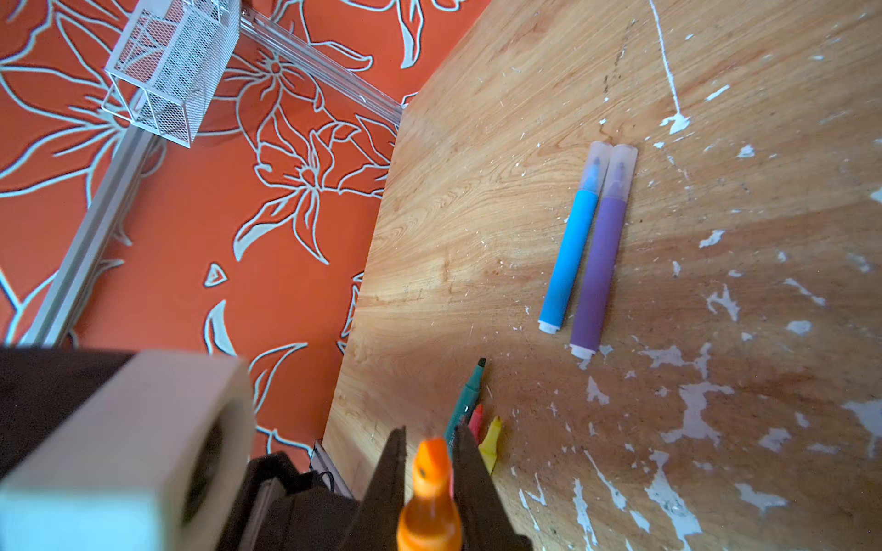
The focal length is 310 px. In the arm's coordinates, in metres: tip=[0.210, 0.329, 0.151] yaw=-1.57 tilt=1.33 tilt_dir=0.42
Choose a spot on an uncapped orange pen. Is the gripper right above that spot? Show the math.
Uncapped orange pen: pixel (430, 496)
Going straight down, the gripper lands at: (661, 462)
Offset right in the picture: about 0.007 m (as if seen from straight overhead; perspective puts the point's pixel left of the landing spot)
Offset up in the picture: about -0.013 m
Picture right, in the arm's axes = (cos(yaw), sin(yaw)) = (cos(-1.57), sin(-1.57)) = (0.001, -1.000)
Picture up, in the arm's axes = (-sin(yaw), cos(yaw)) = (1.000, 0.001)
Move = offset right * picture right + offset up * picture up = 0.007 * (0.001, -1.000) + (-0.013) * (1.000, 0.001) = (-0.013, -0.007) m
New position = tip + move = (0.210, 0.329) + (-0.013, -0.007) = (0.197, 0.322) m
Distance to move = sqrt((-0.013)^2 + (-0.007)^2) = 0.015 m
Lined up (within 0.02 m)? 0.015 < 0.02, so yes
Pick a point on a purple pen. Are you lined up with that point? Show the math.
Purple pen: pixel (601, 272)
Going straight down, the gripper lands at: (661, 462)
Offset right in the picture: about 0.010 m (as if seen from straight overhead; perspective puts the point's pixel left of the landing spot)
Offset up in the picture: about 0.096 m
Picture right, in the arm's axes = (cos(yaw), sin(yaw)) = (cos(-1.57), sin(-1.57)) = (0.001, -1.000)
Picture up, in the arm's axes = (-sin(yaw), cos(yaw)) = (1.000, 0.001)
Move = offset right * picture right + offset up * picture up = 0.010 * (0.001, -1.000) + 0.096 * (1.000, 0.001) = (0.096, -0.010) m
New position = tip + move = (0.210, 0.329) + (0.096, -0.010) = (0.306, 0.319) m
Distance to move = sqrt(0.096^2 + (-0.010)^2) = 0.097 m
Lined up (within 0.02 m)? 0.097 >= 0.02, so no
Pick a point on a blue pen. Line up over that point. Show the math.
Blue pen: pixel (570, 257)
Going straight down, the gripper lands at: (661, 462)
Offset right in the picture: about -0.006 m
Offset up in the picture: about 0.116 m
Picture right, in the arm's axes = (cos(yaw), sin(yaw)) = (cos(-1.57), sin(-1.57)) = (0.001, -1.000)
Picture up, in the arm's axes = (-sin(yaw), cos(yaw)) = (1.000, 0.001)
Move = offset right * picture right + offset up * picture up = -0.006 * (0.001, -1.000) + 0.116 * (1.000, 0.001) = (0.116, 0.006) m
New position = tip + move = (0.210, 0.329) + (0.116, 0.006) = (0.326, 0.335) m
Distance to move = sqrt(0.116^2 + 0.006^2) = 0.116 m
Lined up already (within 0.02 m)? 0.116 >= 0.02, so no
